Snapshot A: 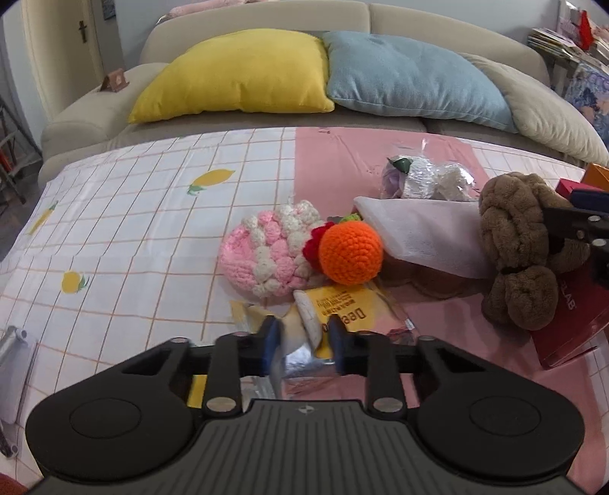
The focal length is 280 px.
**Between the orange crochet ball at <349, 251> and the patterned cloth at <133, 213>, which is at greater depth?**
The patterned cloth.

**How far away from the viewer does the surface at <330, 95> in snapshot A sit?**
44.9 cm.

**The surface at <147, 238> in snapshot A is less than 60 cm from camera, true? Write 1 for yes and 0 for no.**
1

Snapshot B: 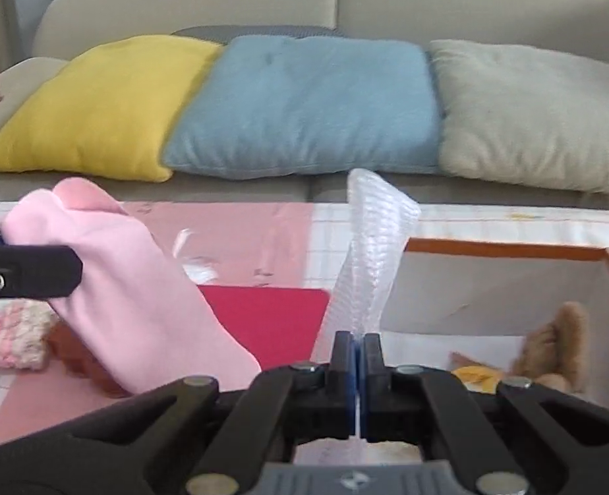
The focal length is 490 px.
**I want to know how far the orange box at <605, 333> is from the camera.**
37.3 cm.

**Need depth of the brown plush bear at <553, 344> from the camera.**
32.1 cm.

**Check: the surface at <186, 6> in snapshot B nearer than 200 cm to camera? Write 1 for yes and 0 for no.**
1

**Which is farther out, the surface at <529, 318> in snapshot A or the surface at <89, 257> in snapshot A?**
The surface at <89, 257> in snapshot A.

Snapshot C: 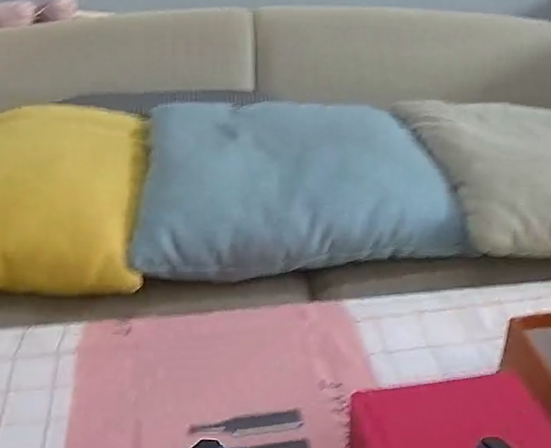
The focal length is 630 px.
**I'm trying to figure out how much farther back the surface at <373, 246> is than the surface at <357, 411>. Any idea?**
39.5 cm.

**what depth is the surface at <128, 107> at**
115.2 cm.

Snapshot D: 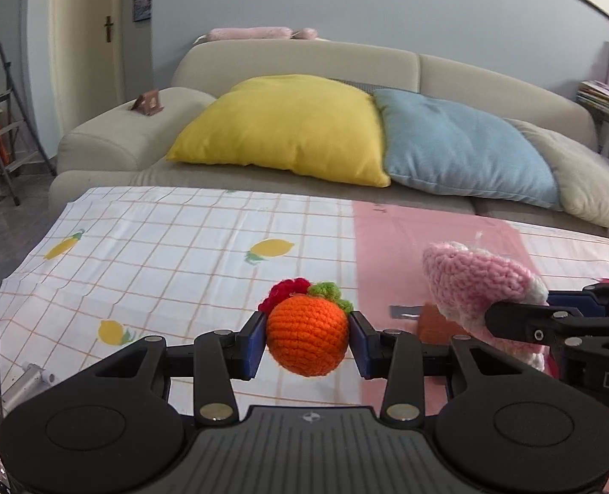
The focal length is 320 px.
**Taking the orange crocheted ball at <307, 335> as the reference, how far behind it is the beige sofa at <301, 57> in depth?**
95.8 cm.

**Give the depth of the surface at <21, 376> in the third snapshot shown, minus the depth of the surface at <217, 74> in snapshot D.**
-51.5 cm.

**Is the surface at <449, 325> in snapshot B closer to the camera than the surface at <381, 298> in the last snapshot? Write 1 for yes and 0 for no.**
0

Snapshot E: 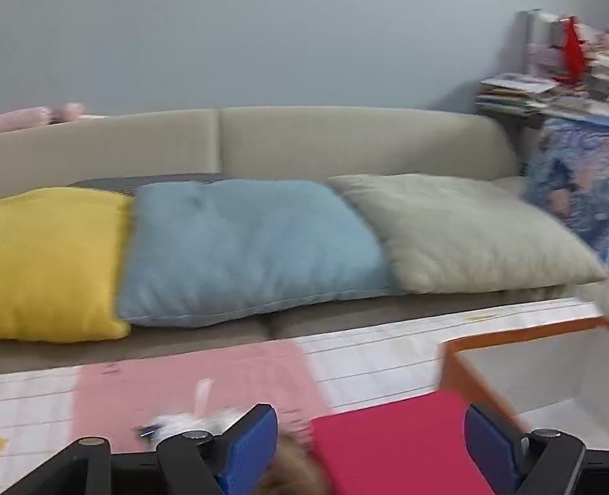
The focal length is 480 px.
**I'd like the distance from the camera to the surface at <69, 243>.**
68.5 cm.

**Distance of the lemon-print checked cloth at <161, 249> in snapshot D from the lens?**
40.2 cm.

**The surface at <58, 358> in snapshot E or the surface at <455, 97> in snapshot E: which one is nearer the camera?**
The surface at <58, 358> in snapshot E.

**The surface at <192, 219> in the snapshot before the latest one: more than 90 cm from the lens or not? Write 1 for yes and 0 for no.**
0

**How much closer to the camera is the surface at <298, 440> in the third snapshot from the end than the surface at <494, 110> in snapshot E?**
107.8 cm.

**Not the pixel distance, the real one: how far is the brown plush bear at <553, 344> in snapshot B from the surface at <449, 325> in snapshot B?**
14.4 cm.

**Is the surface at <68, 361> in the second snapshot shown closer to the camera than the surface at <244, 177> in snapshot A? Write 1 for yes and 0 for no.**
0

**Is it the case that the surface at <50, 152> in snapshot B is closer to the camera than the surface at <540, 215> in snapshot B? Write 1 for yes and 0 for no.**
0

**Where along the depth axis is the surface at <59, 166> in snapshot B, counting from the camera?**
77.0 cm.

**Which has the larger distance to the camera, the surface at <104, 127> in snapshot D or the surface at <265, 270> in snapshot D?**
The surface at <104, 127> in snapshot D.

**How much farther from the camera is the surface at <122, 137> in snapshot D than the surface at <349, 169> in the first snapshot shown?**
30.9 cm.

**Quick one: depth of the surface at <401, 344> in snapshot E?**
61.8 cm.

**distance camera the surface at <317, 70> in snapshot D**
108.5 cm.

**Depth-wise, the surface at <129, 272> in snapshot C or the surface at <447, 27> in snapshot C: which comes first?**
The surface at <129, 272> in snapshot C.

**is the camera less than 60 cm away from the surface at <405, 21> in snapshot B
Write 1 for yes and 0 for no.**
0

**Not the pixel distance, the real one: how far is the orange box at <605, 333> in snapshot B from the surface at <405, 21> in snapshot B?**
106.7 cm.

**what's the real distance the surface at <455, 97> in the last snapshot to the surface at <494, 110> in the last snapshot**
15.3 cm.

